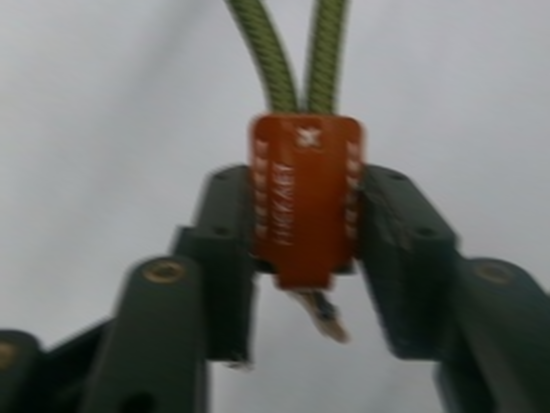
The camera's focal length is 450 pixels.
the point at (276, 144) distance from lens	100 millimetres.
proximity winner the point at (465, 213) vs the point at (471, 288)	The point at (471, 288).
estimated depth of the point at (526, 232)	235 millimetres.
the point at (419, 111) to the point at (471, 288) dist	183 millimetres.
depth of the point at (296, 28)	241 millimetres.
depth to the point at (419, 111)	239 millimetres.
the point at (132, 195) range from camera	232 millimetres.
